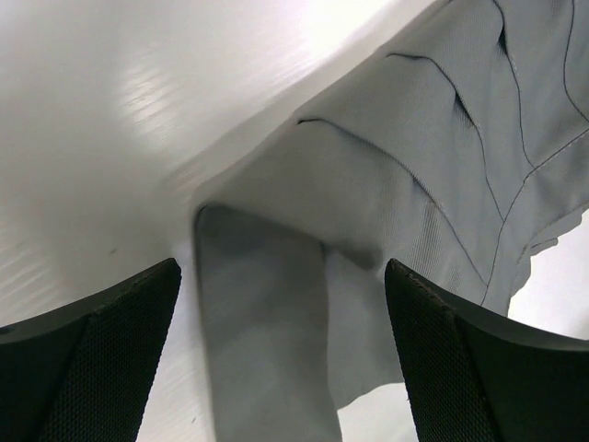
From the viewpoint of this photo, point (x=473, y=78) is 16.0 cm away.
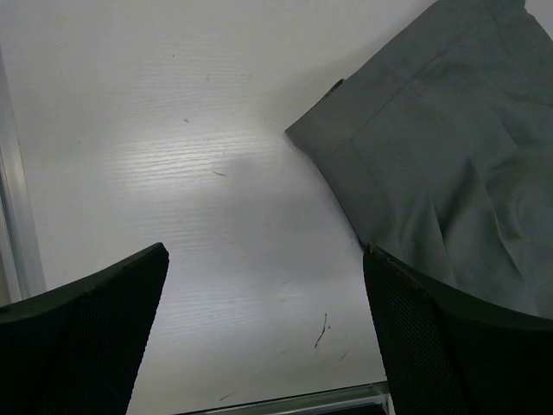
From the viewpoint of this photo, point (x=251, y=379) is 35.6 cm away.
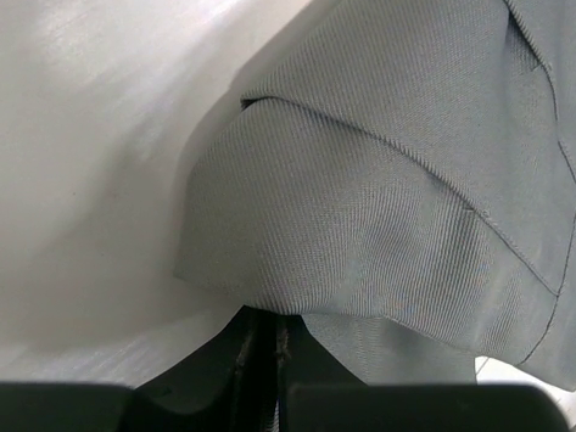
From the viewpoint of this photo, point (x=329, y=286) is 12.1 cm away.
